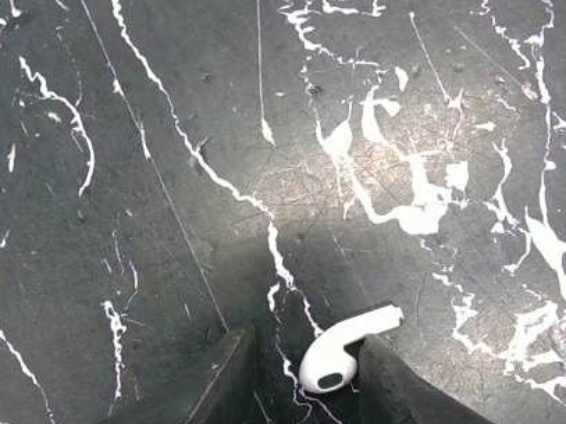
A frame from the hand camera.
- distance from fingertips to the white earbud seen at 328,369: 0.4 inches
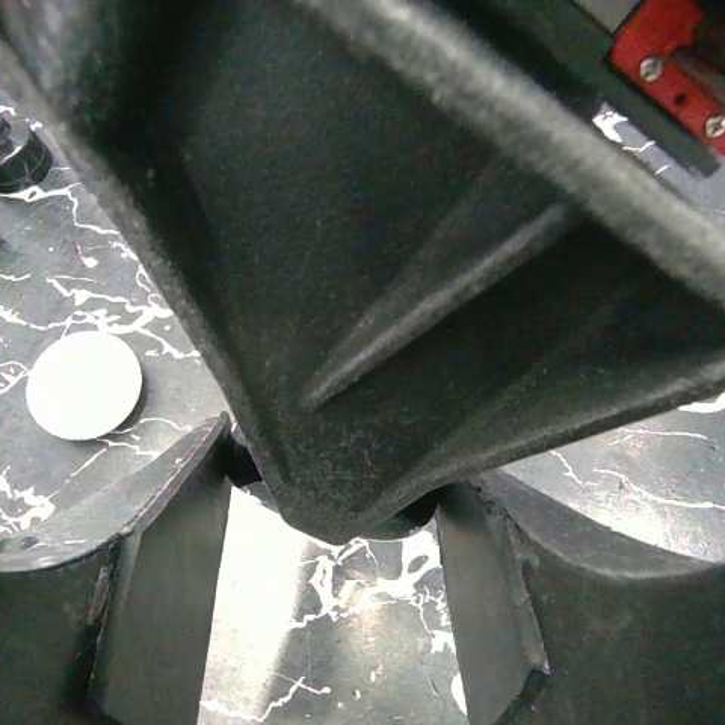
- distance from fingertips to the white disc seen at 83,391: 6.1 inches
